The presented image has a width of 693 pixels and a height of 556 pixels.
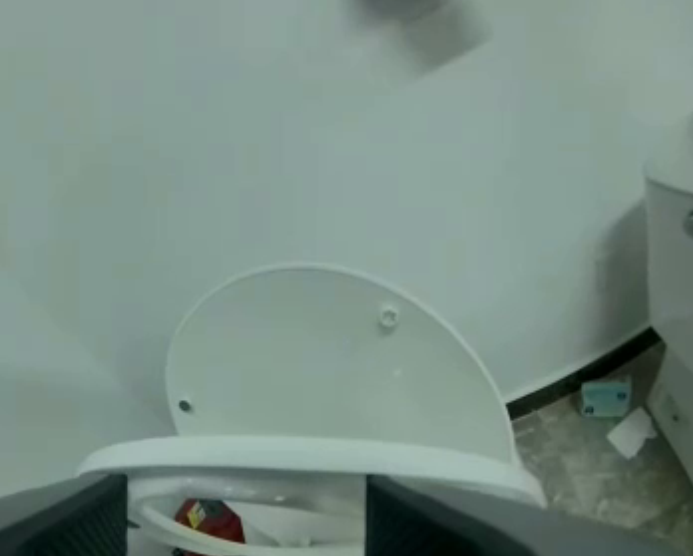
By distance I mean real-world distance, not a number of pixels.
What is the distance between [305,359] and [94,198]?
1.808 ft

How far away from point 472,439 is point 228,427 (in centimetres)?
26.4

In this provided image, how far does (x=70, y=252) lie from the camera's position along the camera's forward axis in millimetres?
495

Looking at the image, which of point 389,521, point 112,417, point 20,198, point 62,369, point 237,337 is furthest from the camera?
point 112,417

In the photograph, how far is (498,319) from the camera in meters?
0.667

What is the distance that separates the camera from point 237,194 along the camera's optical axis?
50.5 cm

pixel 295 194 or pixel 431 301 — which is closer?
pixel 295 194

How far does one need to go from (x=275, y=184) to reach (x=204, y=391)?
0.364m

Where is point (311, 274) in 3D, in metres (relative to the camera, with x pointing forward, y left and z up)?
(0.244, 0.027, 0.004)

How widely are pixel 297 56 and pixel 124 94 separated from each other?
0.981ft

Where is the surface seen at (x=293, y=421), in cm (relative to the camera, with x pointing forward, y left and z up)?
(29.7, 5.0, -15.3)

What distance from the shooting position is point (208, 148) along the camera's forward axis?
466mm

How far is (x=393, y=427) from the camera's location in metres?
0.288

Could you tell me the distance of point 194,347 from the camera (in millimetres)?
271

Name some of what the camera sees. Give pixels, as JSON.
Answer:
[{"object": "seat", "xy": [299, 461]}]

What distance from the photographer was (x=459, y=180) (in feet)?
1.758

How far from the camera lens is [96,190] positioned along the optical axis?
1.497 ft

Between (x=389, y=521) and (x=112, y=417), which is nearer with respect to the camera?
(x=389, y=521)
